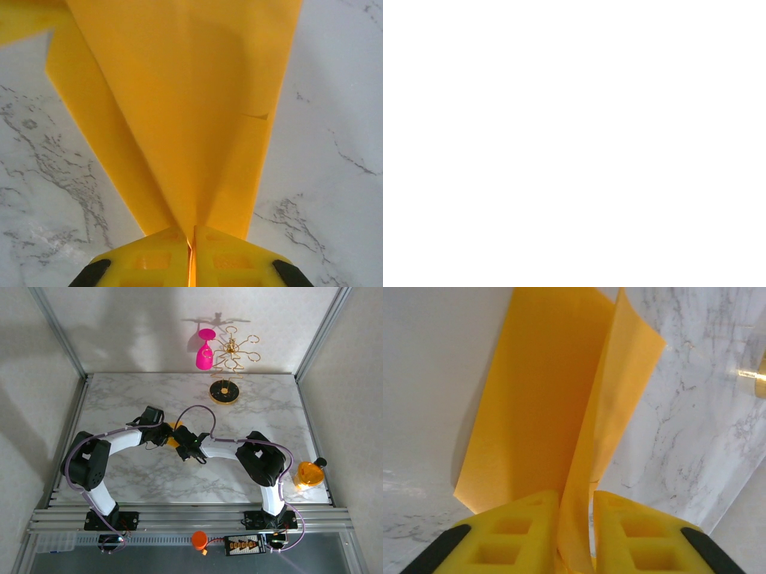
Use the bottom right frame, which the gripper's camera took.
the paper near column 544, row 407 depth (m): 0.112
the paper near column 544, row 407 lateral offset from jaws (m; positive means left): +0.015
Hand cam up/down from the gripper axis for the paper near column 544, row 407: up
